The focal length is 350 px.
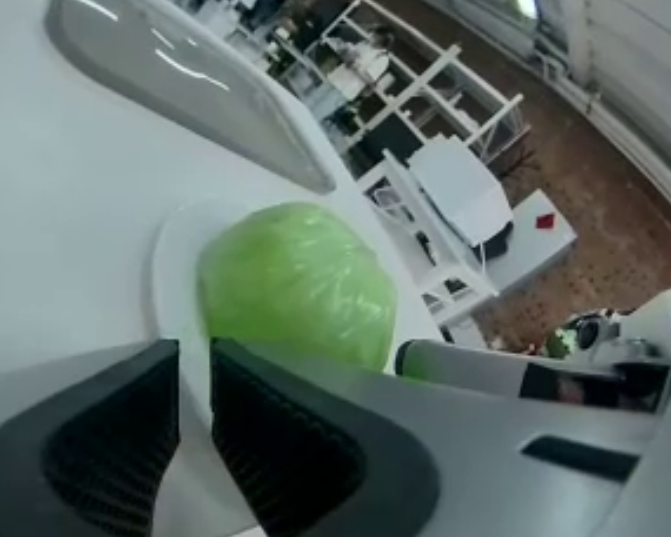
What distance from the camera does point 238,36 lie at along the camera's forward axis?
3.08m

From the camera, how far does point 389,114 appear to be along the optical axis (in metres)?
3.88

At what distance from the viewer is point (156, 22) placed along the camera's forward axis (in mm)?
287

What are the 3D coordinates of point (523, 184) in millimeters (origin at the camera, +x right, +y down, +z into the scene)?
(1942, -735, 3661)

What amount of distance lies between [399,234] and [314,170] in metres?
1.41

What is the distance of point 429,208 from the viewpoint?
1.54 metres

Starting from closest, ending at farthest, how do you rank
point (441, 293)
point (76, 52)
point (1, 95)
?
1. point (1, 95)
2. point (76, 52)
3. point (441, 293)

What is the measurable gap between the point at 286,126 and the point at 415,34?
13.755 feet

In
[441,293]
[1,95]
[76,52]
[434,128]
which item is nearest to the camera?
[1,95]

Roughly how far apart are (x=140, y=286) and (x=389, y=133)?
4.00 meters

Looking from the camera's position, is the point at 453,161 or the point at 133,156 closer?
the point at 133,156

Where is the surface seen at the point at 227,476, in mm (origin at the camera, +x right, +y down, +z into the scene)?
(-33, 76, 123)

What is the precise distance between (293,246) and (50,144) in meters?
0.12

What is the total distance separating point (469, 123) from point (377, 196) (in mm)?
1194

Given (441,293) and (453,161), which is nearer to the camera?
(453,161)

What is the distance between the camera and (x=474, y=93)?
376.3 centimetres

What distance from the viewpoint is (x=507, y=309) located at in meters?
3.63

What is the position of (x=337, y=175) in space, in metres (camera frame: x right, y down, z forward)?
(0.007, -0.139, 0.545)

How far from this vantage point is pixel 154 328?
12.7 centimetres

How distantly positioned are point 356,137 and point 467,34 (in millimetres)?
2045

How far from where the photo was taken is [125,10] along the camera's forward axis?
0.24m

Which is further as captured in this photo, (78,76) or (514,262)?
(514,262)

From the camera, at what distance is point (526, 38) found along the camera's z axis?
133.20 inches
